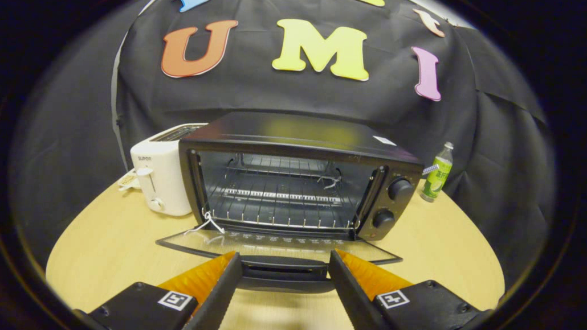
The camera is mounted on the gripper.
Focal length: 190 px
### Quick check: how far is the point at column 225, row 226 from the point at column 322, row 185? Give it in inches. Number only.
9.7

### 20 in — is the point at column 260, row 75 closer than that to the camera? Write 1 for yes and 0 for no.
0

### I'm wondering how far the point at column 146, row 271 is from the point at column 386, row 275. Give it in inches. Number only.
14.6

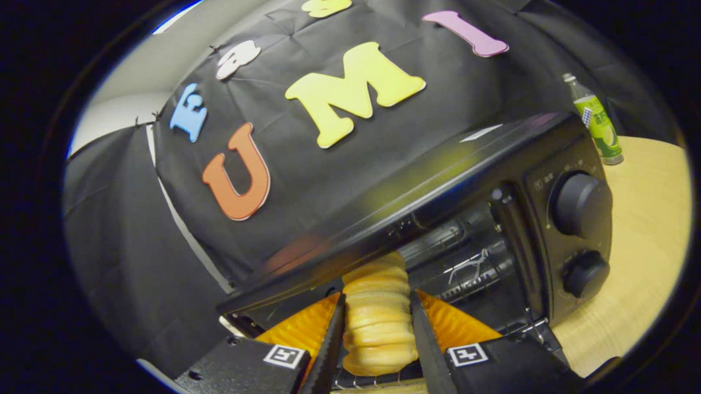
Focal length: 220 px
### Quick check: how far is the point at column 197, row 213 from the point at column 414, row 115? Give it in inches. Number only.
37.3

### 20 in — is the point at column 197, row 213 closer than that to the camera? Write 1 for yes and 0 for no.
0

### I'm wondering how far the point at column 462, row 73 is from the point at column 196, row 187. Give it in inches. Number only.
43.1

